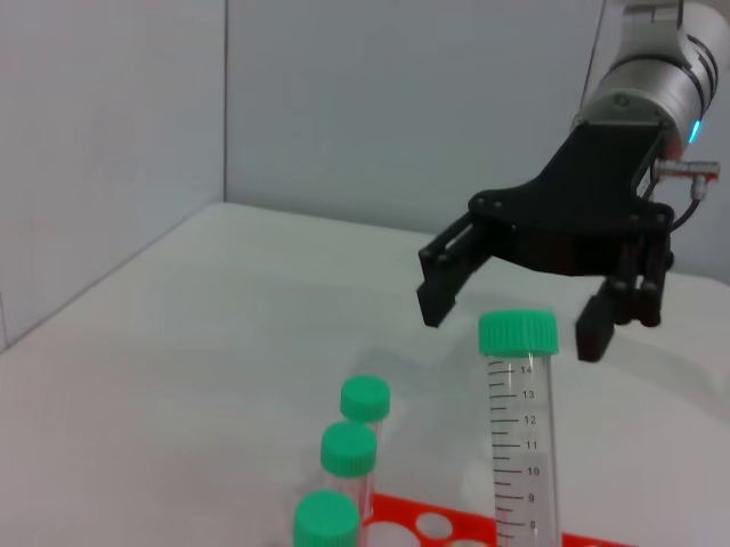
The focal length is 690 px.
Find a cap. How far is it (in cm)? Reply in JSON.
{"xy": [348, 441], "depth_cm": 25.8}
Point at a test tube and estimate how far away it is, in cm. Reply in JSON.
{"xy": [325, 519], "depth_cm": 22.2}
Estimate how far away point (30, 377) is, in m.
0.474
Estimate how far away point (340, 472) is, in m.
0.254
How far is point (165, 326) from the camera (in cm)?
55.6
